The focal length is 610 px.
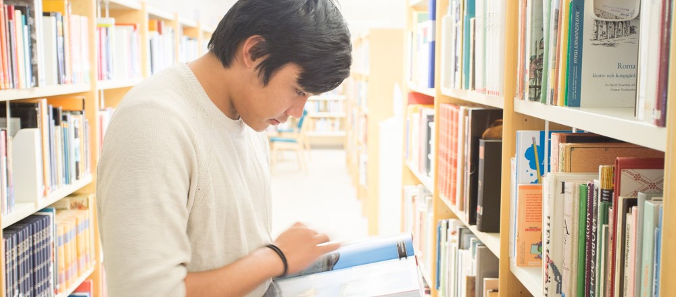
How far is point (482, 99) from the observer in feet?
5.47

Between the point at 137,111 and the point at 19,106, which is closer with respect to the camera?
the point at 137,111

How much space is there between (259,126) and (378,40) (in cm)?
371

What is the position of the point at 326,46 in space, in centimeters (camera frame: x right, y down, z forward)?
(-2, -18, 105)

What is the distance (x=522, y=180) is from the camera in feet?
4.49

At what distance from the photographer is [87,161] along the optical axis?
8.29 ft

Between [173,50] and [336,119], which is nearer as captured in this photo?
[173,50]

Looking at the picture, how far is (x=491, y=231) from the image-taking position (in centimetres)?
168

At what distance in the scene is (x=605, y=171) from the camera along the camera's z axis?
0.97 metres

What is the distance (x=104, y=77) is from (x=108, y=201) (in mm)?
2051

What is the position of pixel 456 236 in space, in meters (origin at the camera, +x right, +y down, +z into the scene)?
(0.40, 0.29, 2.05)

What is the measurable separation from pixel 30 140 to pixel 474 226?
1.39 meters

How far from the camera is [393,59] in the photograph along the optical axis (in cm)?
483

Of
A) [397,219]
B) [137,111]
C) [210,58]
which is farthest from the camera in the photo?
[397,219]

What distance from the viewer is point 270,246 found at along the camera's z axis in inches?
44.2

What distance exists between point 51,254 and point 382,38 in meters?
3.19

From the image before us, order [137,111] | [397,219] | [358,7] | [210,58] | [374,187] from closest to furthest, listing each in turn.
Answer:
[137,111], [210,58], [397,219], [374,187], [358,7]

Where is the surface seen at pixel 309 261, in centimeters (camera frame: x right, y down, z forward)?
(-5, 21, 113)

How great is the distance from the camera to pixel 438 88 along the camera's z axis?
2.27 meters

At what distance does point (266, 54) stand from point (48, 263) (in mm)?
1442

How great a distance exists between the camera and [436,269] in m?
2.32

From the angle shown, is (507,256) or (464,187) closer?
(507,256)

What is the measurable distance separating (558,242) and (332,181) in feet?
21.3
